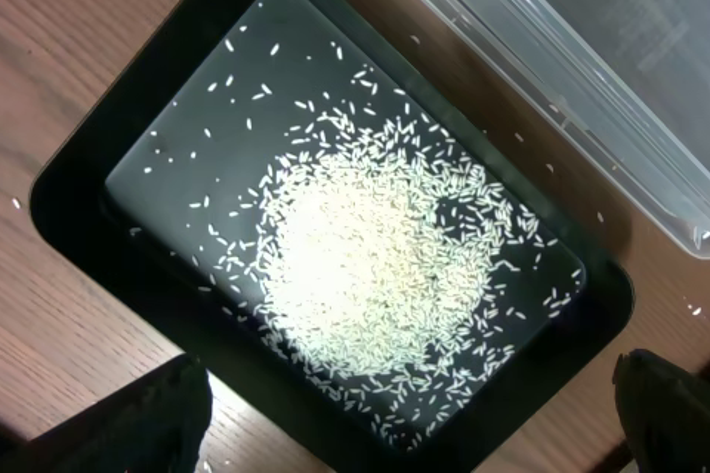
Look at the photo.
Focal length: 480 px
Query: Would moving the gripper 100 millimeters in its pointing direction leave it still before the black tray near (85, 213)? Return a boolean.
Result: true
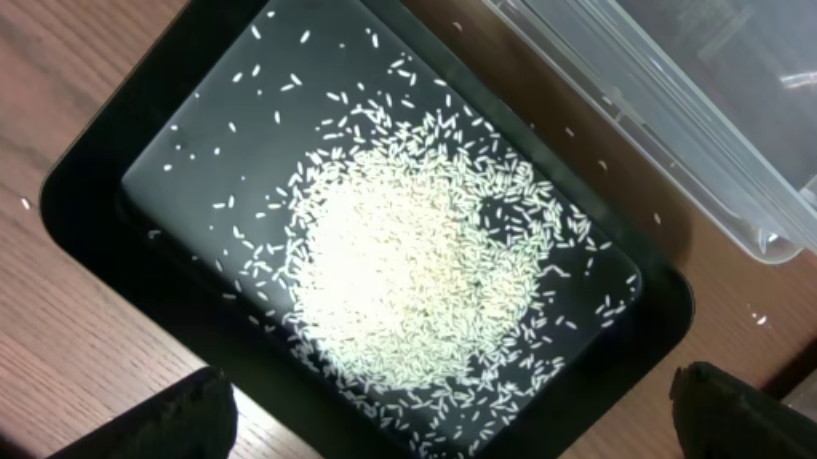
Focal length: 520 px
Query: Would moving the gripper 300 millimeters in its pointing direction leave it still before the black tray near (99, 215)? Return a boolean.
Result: false
